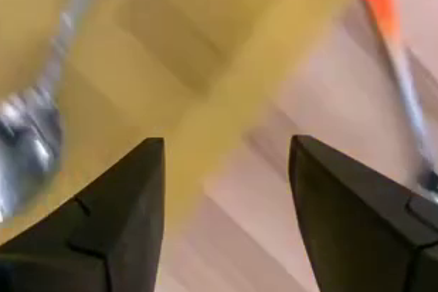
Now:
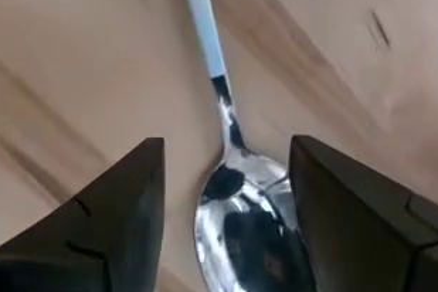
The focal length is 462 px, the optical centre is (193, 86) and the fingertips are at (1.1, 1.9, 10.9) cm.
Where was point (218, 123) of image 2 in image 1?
[416, 160]
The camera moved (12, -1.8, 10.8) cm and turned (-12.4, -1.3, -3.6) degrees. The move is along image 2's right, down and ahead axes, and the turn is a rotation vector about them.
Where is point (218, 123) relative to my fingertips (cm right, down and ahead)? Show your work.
Same point in image 1: (416, 160)
Lens distortion: small
Corrected for the turn = (416, 160) rotated by (12.4, 1.3, 3.6) degrees = (424, 74)
Parallax in x = 424 - 218 = 206 px
Pixels from centre = 424 - 193 = 231 px
Depth = (focal length * move right - pixels from centre * move ahead) / parallax = (462 * 12 - 231 * 10.8) / 206 = (5544 - 2494.8) / 206 = 3049.2 / 206 = 14.8 cm
Right of the camera = (x - centre x) * depth / focal length = (218 - 193) * 14.8 / 462 = 0.8 cm
Down from the camera = (y - centre y) * depth / focal length = (123 - 86) * 14.8 / 462 = 1.2 cm
Offset = (right, down, depth) - fingertips = (0.8, 1.2, 14.8) - (1.1, 1.9, 10.9) = (-0.3, -0.7, 3.9) cm
Between the fingers? no
